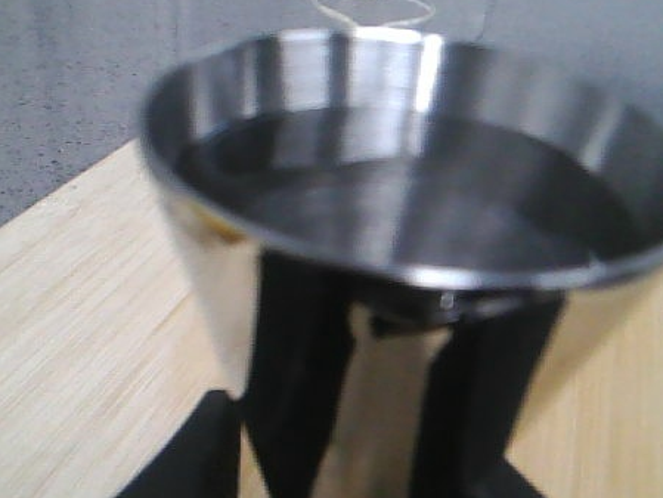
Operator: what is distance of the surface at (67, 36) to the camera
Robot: 442 mm
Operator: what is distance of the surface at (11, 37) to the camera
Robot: 432 mm
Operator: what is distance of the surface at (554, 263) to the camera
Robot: 95 mm
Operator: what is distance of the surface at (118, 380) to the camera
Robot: 193 mm
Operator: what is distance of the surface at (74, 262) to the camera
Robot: 232 mm
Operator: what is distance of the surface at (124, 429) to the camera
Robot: 181 mm
